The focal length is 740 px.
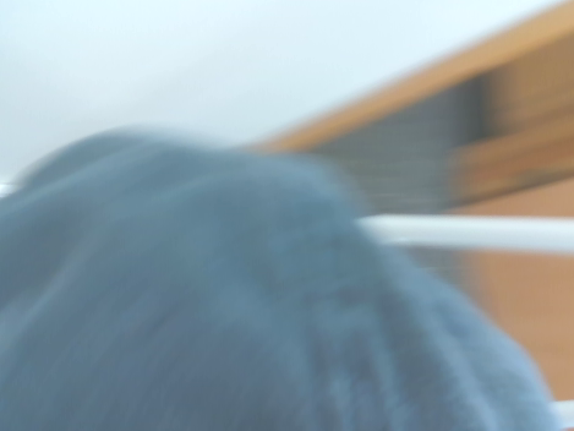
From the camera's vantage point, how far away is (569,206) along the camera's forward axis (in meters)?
1.257

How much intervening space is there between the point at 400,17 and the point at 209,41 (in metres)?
0.153

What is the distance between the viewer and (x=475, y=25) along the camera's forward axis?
2.006 ft

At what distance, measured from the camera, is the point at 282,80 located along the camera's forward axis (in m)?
0.665

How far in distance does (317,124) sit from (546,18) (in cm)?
24.2

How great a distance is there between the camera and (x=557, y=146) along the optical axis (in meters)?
1.302

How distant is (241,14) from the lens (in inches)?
22.48

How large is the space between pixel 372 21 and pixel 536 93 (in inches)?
34.18

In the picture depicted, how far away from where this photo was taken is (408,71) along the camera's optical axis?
0.670 metres

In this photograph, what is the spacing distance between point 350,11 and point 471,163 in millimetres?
869

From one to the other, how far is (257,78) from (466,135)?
0.773 meters

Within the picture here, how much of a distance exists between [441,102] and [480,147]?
6.25 inches

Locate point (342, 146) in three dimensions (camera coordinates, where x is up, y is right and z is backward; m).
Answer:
(0.104, 0.083, -1.112)

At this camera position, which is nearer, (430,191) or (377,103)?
(377,103)

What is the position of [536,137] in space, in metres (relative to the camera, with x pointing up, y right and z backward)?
(0.141, 0.451, -1.333)

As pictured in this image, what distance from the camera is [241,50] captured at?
2.015 ft

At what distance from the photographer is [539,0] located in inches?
23.15

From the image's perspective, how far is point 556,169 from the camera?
1288 millimetres

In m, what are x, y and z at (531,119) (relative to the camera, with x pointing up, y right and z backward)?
(0.176, 0.448, -1.351)

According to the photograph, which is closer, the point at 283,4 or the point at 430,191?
the point at 283,4
